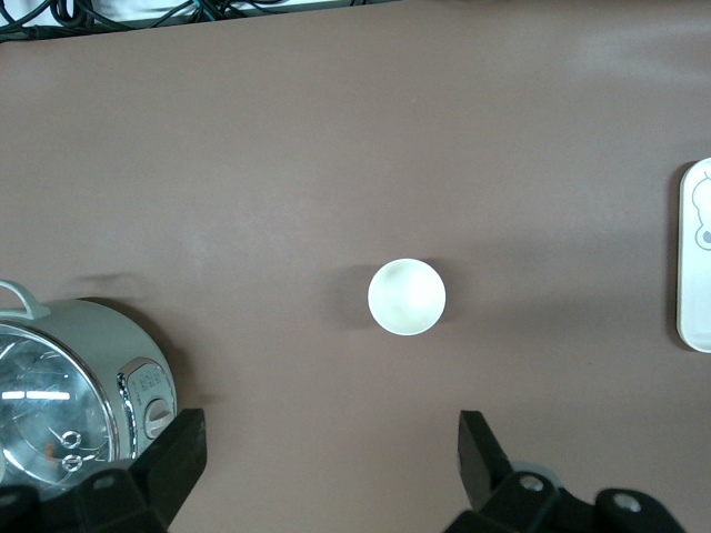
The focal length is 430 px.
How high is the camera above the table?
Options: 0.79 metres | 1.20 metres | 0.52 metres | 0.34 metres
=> 0.52 metres
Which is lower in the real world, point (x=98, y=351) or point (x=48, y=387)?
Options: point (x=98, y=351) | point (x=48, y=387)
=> point (x=48, y=387)
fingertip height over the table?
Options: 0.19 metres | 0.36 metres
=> 0.36 metres
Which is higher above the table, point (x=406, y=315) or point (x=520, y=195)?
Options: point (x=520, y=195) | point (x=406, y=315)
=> point (x=406, y=315)
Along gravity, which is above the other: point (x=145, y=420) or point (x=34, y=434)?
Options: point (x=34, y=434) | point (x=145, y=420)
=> point (x=145, y=420)
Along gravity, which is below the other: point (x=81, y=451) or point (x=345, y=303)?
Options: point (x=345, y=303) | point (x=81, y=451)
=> point (x=345, y=303)
